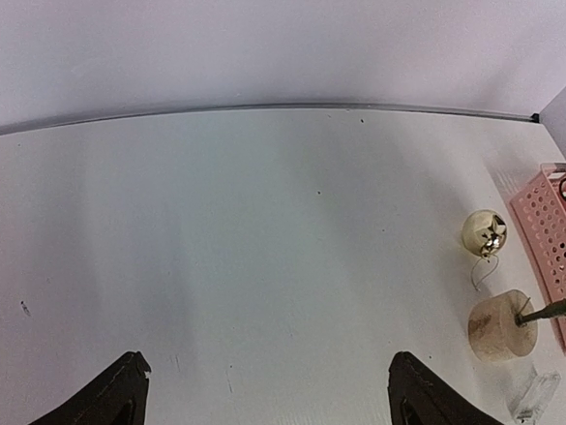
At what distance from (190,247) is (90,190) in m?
0.11

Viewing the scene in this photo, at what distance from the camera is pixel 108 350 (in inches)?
8.58

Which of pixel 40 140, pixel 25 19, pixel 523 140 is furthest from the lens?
pixel 523 140

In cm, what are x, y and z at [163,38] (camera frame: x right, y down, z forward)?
(-11.5, -16.8, 27.3)

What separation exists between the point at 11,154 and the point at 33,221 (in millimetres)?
93

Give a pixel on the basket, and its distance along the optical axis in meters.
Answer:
(549,236), 0.368 meters

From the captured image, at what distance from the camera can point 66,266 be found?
0.24 metres

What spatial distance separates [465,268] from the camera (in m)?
0.35

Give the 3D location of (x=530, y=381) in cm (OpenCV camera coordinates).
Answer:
(31.4, 21.5, 29.7)

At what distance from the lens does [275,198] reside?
12.78 inches

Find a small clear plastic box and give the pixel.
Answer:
[534,396]

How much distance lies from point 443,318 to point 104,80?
435mm

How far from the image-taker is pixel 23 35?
0.20m

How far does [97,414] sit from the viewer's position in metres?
0.06

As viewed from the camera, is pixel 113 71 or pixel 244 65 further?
pixel 244 65

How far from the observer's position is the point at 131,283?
0.25 meters

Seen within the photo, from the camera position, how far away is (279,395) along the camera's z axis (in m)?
0.24

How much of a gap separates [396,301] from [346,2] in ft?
1.02

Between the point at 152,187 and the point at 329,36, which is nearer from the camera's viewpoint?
the point at 152,187
